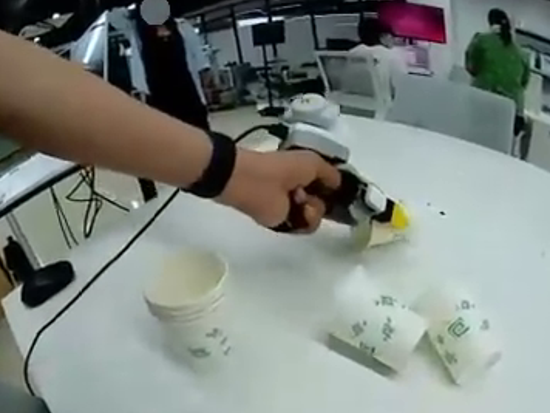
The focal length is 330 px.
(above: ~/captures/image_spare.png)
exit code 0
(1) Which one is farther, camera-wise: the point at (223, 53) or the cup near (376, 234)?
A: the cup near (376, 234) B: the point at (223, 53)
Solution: B
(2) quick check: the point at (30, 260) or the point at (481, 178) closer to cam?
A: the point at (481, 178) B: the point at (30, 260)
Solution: A
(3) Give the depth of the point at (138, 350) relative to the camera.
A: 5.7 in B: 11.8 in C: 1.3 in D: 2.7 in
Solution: B
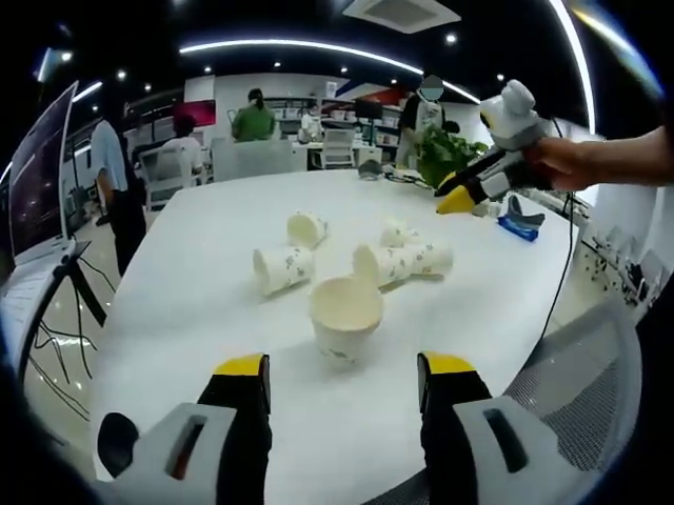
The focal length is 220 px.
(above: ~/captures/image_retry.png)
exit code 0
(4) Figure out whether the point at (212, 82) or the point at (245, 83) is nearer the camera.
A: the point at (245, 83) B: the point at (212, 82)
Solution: B
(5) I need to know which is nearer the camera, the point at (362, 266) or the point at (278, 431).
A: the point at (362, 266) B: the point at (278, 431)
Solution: B
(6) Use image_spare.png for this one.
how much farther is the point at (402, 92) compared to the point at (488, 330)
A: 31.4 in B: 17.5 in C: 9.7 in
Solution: A
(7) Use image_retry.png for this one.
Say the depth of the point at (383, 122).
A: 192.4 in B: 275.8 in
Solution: A
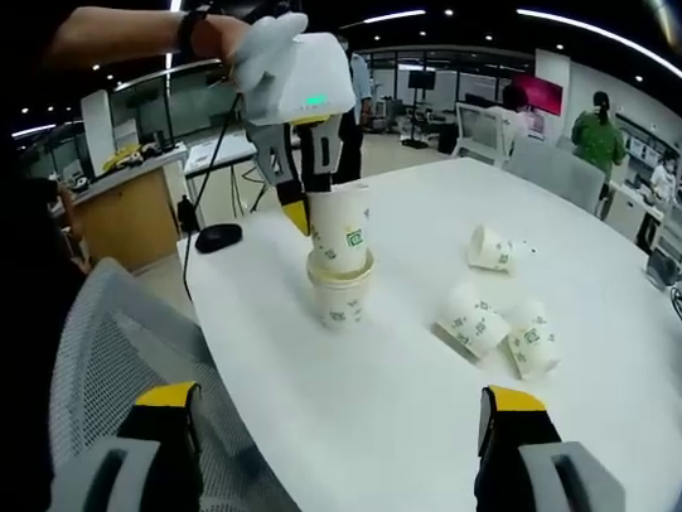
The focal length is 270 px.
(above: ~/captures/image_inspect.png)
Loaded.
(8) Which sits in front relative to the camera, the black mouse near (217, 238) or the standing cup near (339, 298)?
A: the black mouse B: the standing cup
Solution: B
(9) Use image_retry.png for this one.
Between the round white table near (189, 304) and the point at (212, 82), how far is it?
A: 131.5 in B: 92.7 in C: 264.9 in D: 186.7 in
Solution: D
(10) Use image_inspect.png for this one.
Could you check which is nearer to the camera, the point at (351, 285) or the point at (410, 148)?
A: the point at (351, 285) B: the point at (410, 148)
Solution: A
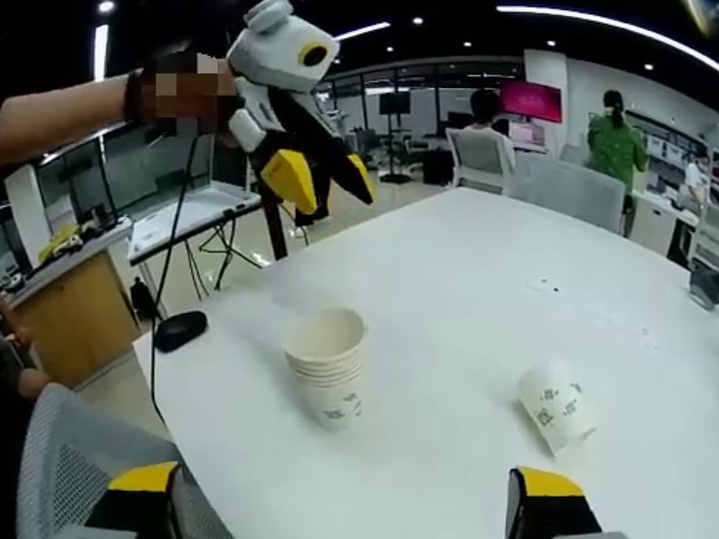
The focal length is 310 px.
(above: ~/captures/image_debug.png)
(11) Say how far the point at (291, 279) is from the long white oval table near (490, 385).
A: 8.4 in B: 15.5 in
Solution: B
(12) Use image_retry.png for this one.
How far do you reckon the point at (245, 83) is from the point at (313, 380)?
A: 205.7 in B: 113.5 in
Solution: A
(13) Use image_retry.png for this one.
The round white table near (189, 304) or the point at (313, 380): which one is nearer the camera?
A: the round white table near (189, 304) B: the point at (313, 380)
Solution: B
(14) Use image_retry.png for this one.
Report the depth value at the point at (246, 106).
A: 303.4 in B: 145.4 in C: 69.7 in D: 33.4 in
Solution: C
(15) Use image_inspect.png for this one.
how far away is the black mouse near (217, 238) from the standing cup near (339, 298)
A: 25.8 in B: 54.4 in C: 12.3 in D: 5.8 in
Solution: C
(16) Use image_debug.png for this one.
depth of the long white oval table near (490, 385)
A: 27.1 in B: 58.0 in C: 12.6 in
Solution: C
